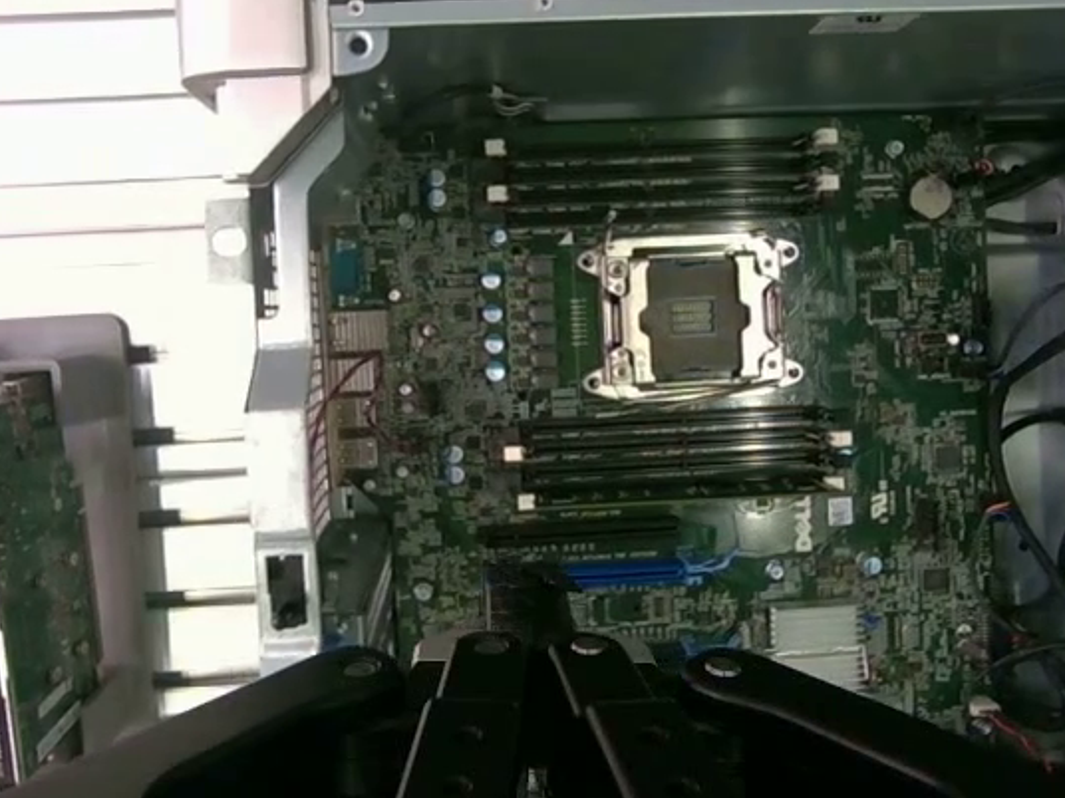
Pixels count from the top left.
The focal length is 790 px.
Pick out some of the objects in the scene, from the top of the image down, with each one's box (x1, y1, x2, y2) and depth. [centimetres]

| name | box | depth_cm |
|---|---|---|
| black cable | [395, 81, 544, 133] | 31.1 |
| green computer motherboard | [324, 115, 988, 727] | 35.9 |
| silver CPU socket | [578, 232, 803, 401] | 35.7 |

